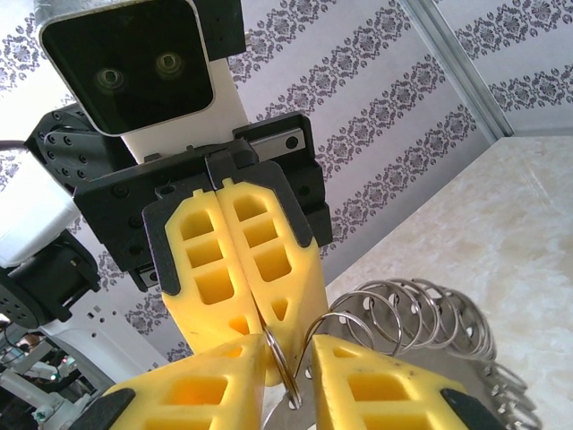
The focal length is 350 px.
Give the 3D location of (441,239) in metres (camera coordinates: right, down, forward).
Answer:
(0.272, 0.037, 0.615)

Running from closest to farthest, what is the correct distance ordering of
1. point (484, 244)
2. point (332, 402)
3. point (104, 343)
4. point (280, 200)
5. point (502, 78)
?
point (332, 402), point (280, 200), point (104, 343), point (484, 244), point (502, 78)

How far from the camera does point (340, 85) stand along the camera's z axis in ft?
2.440

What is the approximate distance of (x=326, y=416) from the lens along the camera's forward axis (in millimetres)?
67

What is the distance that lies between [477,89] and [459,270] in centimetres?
45.0

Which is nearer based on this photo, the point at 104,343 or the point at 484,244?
the point at 104,343

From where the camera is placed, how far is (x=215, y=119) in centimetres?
14.9

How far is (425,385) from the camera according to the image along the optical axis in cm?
6.5

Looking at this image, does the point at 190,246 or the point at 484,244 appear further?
the point at 484,244

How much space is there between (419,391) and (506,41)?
75.4 centimetres

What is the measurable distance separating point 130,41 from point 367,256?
2.290ft

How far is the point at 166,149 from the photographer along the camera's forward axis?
150mm

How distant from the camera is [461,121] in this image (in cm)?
79.0

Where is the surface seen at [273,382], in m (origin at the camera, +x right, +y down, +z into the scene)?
(-0.004, 0.046, 0.100)

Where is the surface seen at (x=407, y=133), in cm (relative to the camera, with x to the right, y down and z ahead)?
(27.0, -19.1, 78.2)

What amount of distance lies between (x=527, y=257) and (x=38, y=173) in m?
0.544

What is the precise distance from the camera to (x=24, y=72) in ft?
2.160

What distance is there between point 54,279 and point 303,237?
0.392 metres

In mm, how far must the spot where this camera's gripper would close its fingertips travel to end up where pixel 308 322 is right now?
17

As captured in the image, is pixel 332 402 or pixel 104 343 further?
pixel 104 343

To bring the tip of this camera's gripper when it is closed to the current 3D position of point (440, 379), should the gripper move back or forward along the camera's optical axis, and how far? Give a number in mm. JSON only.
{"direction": "back", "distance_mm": 26}

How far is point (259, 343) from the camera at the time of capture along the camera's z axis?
8.5cm

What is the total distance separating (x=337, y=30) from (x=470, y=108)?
344 millimetres

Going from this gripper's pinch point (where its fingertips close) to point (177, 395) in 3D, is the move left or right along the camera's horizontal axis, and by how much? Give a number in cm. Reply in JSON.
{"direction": "left", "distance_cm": 2.2}

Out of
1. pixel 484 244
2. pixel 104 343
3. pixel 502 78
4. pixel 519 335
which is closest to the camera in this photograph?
pixel 519 335

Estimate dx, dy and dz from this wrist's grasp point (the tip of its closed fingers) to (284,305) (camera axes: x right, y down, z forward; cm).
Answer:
(-0.1, -0.9, 1.2)

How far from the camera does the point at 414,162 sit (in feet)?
2.615
